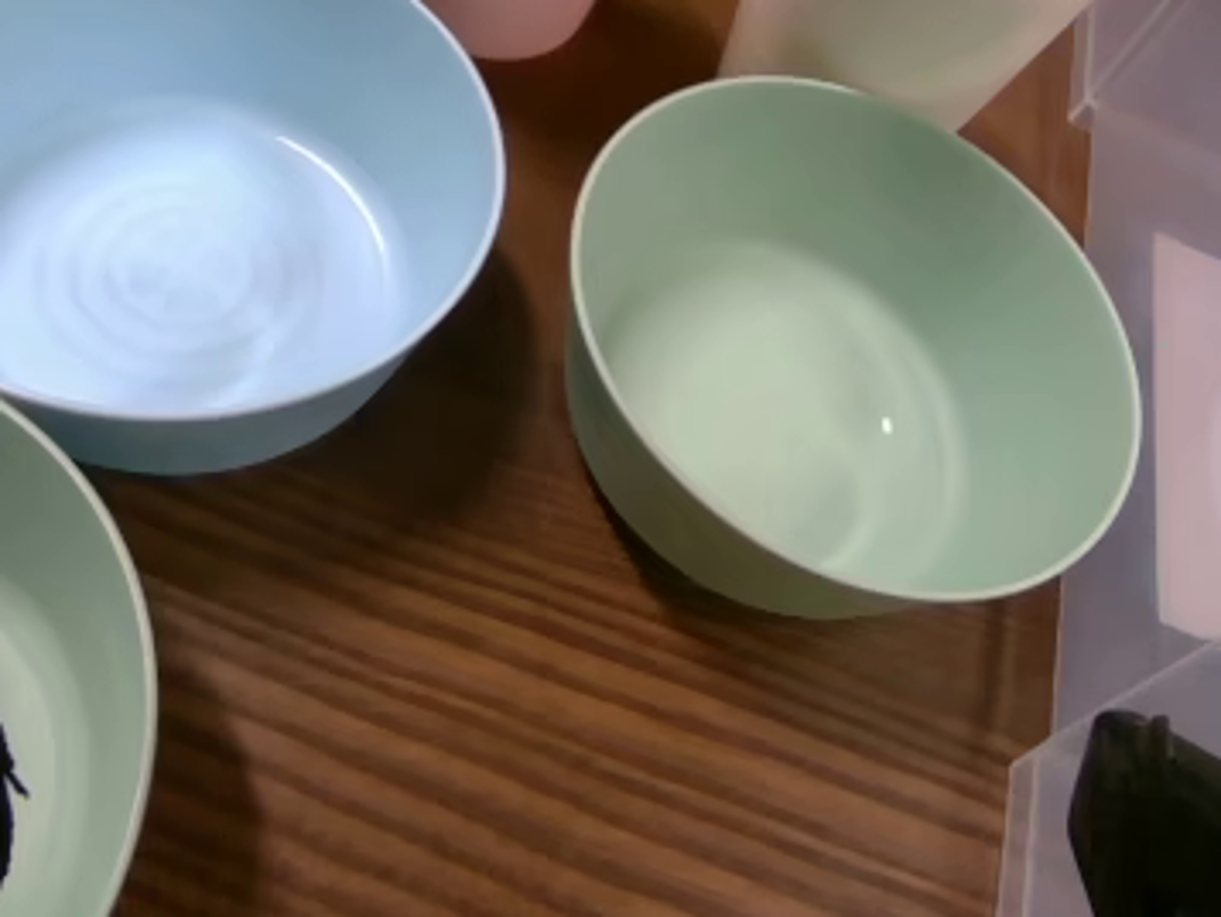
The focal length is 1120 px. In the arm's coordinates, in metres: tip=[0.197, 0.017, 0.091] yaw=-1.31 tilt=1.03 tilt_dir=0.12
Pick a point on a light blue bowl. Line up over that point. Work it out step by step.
Light blue bowl: at (145, 186)
Where the gripper would land: (389, 905)
Offset right in the image ≈ -0.066 m
Offset up in the image ≈ 0.141 m
Image right, in the arm's axes = (cos(yaw), sin(yaw)) = (cos(-1.31), sin(-1.31)) = (0.258, -0.966)
Image up, in the arm's axes = (-sin(yaw), cos(yaw)) = (0.966, 0.258)
Move = offset right × image right + offset up × image up = -0.066 × (0.258, -0.966) + 0.141 × (0.966, 0.258) = (0.119, 0.100) m
New position = tip + move = (0.197, 0.017) + (0.119, 0.100) = (0.316, 0.117) m
Length of the move = √(0.119² + 0.100²) = 0.155 m
Lined up already (within 0.02 m)? 0.155 ≥ 0.02, so no
